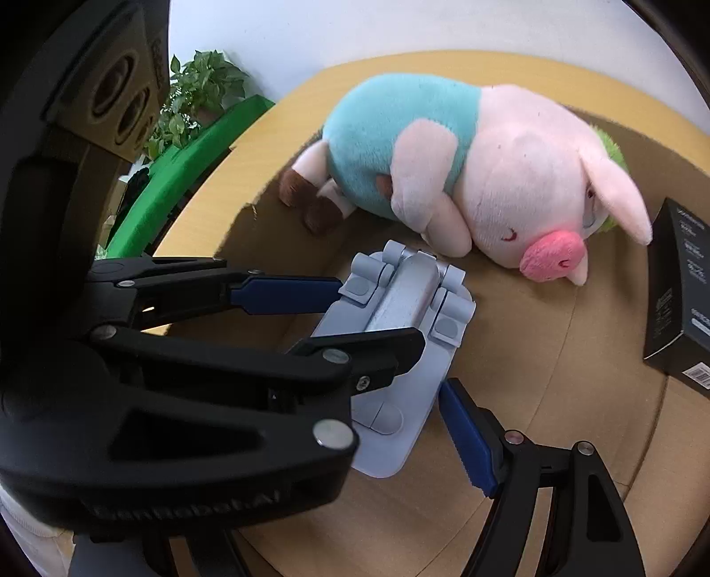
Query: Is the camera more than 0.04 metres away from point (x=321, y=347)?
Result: yes
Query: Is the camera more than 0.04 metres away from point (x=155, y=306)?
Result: yes
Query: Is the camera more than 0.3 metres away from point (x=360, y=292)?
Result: no
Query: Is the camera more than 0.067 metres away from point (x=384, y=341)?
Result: yes
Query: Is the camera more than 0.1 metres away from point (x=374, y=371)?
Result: no
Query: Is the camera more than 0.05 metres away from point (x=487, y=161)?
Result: yes
